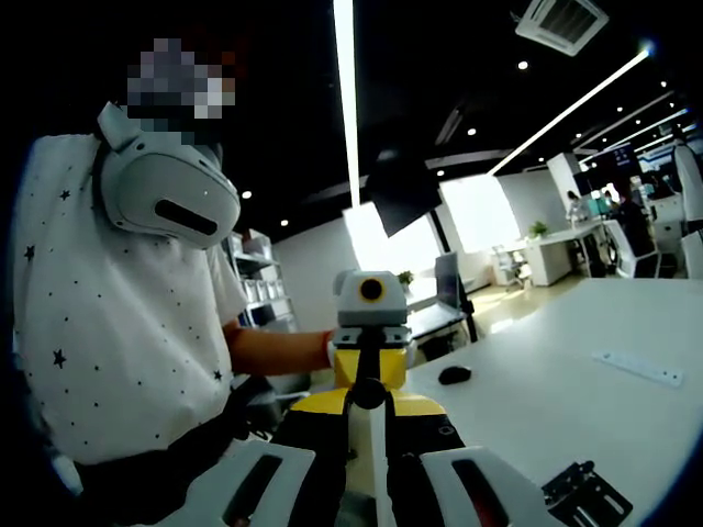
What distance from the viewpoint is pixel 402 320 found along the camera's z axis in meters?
0.25

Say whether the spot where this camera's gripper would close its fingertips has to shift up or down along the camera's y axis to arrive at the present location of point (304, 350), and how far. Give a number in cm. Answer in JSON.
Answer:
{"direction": "down", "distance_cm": 5.3}

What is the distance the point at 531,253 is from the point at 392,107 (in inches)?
128.06

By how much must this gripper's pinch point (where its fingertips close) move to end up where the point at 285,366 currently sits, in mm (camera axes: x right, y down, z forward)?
(-137, 83, 241)

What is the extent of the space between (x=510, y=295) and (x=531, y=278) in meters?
0.56

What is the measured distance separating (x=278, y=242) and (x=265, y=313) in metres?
2.16

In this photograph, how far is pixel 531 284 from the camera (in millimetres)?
3576

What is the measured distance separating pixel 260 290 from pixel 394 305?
8.008 ft

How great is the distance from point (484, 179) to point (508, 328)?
518.6 cm

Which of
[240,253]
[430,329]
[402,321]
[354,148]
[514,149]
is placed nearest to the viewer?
[402,321]

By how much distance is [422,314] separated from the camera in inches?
41.81

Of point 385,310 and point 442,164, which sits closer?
point 385,310

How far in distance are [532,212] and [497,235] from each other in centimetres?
126.7

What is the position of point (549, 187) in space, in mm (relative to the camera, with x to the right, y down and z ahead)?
(4919, -2499, 4317)

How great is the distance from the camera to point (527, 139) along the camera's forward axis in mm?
3075

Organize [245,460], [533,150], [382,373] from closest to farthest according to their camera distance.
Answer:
[245,460], [382,373], [533,150]

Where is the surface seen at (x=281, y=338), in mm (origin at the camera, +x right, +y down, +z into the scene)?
(-142, 99, 383)

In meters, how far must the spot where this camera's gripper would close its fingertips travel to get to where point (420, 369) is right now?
0.69

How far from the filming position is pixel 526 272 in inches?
148.21

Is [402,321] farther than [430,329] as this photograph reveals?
No

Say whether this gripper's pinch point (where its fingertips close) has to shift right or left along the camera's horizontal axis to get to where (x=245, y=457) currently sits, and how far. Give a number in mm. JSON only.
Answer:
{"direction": "left", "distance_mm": 38}

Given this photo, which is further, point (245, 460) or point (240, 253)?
point (240, 253)

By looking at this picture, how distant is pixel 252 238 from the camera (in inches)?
107.31

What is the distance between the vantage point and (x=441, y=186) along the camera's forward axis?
4661 mm

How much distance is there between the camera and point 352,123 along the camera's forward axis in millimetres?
2041

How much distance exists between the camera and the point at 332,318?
4.49 metres

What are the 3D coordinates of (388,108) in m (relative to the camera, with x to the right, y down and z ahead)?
(0.343, -2.367, 2.527)
